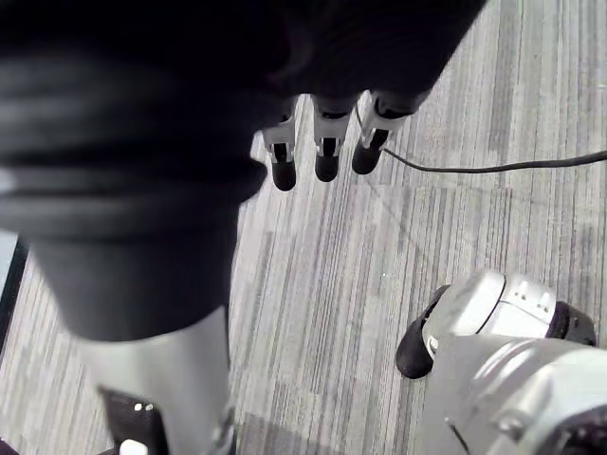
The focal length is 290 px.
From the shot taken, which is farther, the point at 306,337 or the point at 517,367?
the point at 306,337

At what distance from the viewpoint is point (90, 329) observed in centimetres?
6.8

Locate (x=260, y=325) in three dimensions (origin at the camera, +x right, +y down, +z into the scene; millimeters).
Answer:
(-86, 218, 711)

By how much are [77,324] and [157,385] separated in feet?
0.094

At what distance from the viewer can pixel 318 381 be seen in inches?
24.54

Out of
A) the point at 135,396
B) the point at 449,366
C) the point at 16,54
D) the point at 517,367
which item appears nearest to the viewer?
the point at 16,54

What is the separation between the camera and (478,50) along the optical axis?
1.905ft

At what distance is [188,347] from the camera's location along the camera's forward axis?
0.082 meters

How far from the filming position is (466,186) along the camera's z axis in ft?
1.836

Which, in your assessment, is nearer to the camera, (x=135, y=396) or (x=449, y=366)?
(x=135, y=396)

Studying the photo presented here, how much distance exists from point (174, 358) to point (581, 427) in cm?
16.2

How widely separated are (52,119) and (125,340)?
54 mm

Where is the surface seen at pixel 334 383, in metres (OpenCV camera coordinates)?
(0.083, 0.309, 0.607)

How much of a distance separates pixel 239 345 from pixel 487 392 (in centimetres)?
65.2

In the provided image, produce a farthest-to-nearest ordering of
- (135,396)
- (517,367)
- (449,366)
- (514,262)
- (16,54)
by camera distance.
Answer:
(514,262), (449,366), (517,367), (135,396), (16,54)

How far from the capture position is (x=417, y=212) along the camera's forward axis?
0.589m

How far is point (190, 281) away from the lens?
0.064m

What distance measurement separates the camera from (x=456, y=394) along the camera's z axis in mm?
191

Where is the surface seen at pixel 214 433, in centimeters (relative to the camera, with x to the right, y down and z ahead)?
(-2.8, 6.7, 9.8)

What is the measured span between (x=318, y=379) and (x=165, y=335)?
622 millimetres

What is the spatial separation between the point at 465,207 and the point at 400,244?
13.8cm

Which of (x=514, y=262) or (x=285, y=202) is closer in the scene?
(x=514, y=262)

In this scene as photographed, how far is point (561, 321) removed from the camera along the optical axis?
0.236 metres
